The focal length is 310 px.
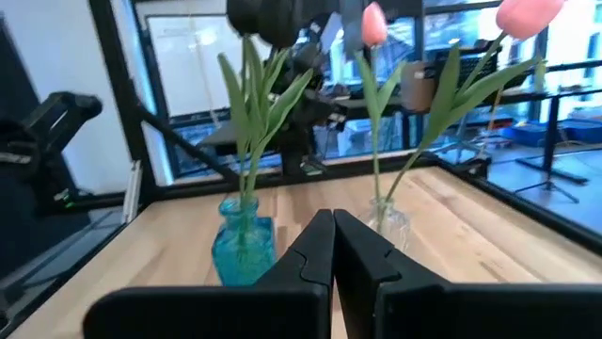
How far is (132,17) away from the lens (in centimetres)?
300.6

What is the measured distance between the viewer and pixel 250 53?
26.4 centimetres

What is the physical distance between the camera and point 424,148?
1.003 ft

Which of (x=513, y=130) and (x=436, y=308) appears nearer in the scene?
(x=436, y=308)

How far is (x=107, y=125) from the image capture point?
310.5 cm

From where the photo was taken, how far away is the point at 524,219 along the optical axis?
48.9 centimetres

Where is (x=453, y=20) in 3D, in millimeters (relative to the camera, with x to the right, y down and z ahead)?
(1641, -1667, 3379)

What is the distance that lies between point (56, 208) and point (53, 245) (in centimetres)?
220.6

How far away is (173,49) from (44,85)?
108.1cm

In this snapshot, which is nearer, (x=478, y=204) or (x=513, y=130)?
(x=478, y=204)

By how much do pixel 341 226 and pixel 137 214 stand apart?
2.403 feet

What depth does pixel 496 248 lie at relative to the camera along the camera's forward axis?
0.425 metres

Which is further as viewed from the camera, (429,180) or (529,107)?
(529,107)

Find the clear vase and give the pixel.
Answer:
[390,221]

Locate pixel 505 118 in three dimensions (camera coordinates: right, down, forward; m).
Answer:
(2.508, -0.655, 3.825)

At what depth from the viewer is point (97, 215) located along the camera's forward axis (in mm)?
764

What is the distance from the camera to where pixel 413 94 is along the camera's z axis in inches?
97.03

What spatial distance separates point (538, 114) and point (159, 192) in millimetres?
4567
